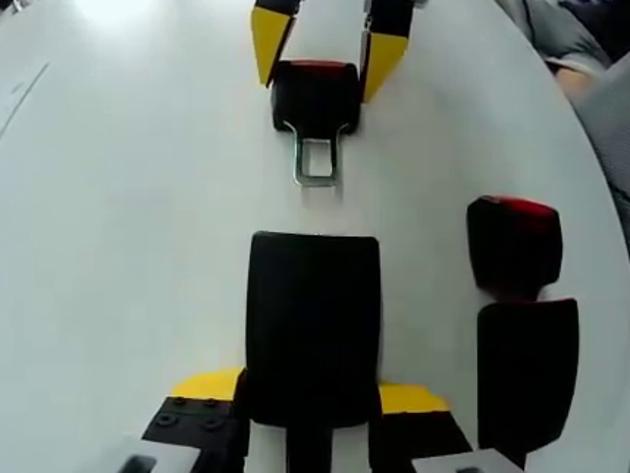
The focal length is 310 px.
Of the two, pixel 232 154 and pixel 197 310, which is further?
pixel 232 154

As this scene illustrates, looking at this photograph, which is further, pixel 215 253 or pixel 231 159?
pixel 231 159

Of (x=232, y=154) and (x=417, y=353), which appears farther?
(x=232, y=154)

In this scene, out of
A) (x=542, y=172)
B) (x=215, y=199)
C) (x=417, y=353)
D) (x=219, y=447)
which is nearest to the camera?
(x=219, y=447)

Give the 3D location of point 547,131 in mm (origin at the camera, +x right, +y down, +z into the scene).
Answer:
(194, -85, 196)

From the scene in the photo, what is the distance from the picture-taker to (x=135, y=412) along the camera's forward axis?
10.8 centimetres

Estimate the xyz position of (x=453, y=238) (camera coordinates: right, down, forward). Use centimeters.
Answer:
(7.2, 0.1, 15.2)

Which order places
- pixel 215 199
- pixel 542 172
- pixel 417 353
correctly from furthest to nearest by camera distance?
pixel 542 172, pixel 215 199, pixel 417 353

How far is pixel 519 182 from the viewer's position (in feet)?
0.561

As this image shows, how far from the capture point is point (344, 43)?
21.0 centimetres

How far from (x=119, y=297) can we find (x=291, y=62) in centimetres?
16.0

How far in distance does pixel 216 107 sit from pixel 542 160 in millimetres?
232

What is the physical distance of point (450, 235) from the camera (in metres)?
0.152

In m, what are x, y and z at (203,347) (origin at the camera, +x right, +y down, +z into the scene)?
(-0.048, 0.049, 0.124)

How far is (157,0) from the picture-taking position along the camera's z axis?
245 millimetres

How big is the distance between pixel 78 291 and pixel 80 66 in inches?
8.77

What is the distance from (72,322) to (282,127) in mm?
156

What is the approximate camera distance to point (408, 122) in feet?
0.590

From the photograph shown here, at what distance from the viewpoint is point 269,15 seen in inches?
5.21

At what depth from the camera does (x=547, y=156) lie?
0.184 meters

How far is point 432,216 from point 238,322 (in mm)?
109

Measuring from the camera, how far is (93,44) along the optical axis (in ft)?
0.696

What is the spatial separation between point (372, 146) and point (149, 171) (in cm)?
12.8
